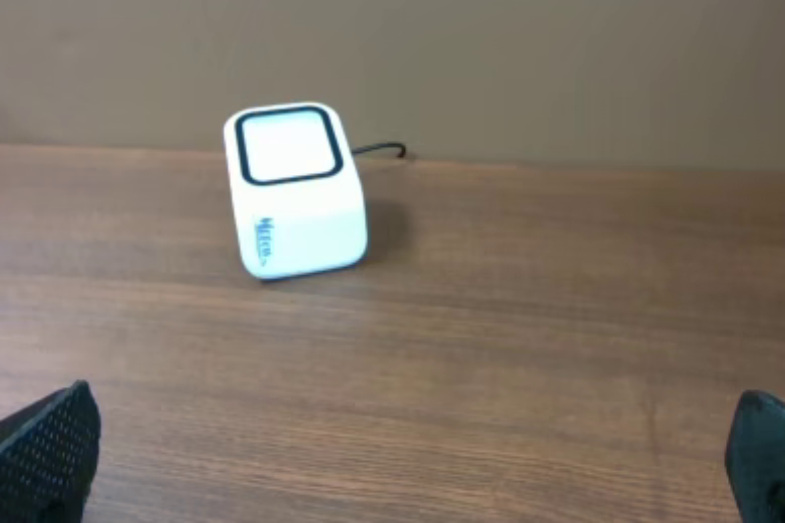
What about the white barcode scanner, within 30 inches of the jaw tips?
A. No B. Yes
B
